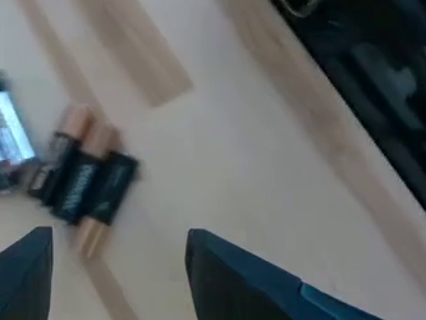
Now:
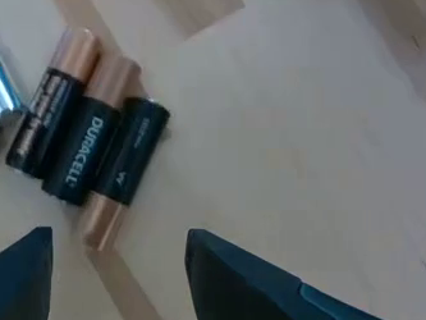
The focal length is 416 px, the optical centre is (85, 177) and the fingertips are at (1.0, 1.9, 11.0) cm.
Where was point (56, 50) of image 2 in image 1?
[61, 119]
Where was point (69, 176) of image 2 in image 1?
[68, 204]
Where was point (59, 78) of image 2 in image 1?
[62, 138]
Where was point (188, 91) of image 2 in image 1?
[154, 148]
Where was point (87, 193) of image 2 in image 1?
[81, 217]
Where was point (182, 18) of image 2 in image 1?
[151, 96]
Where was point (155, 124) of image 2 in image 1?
[128, 170]
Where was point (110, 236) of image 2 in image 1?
[97, 248]
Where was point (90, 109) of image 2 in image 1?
[83, 159]
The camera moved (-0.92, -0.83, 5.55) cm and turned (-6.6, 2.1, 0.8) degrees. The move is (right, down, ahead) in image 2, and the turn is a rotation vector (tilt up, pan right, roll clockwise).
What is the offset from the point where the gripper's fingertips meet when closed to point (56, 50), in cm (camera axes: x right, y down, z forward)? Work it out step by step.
Match in image 1: (61, 119)
Lens distortion: small
Without the rotation = (61, 119) rotated by (6.6, -2.1, -0.8) degrees = (44, 69)
Shift in y = 69 − 50 = 19 px
Pixels from centre = 69 − 177 = -108 px
Depth = (focal length × move down − pixels from centre × move ahead) / shift = (416 × (-0.83) − (-108) × 5.55) / 19 = (-345.28 − (-599.4)) / 19 = 254.12 / 19 = 13.4 cm
Right of the camera = (x − centre x) × depth / focal length = (56 − 85) × 13.4 / 416 = -0.9 cm
Down from the camera = (y − centre y) × depth / focal length = (50 − 177) × 13.4 / 416 = -4.1 cm
Offset = (right, down, depth) − fingertips = (-0.9, -4.1, 13.4) − (1.0, 1.9, 11.0) = (-1.9, -6.0, 2.4) cm
Is that point where the fingertips would close? no
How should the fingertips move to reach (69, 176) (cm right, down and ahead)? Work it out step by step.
Match in image 1: (68, 204)
Lens distortion: small, but there's too little parallax to triangulate reliably
Depth ≈ 12.5 cm
Right of the camera = (x − centre x) × depth / focal length = (69 − 85) × 12.5 / 416 = -0.5 cm
Down from the camera = (y − centre y) × depth / focal length = (176 − 177) × 12.5 / 416 = 0.0 cm
Offset = (right, down, depth) − fingertips = (-0.5, 0.0, 12.5) − (1.0, 1.9, 11.0) = (-1.5, -1.9, 1.5) cm
Is that point where the fingertips would close? no
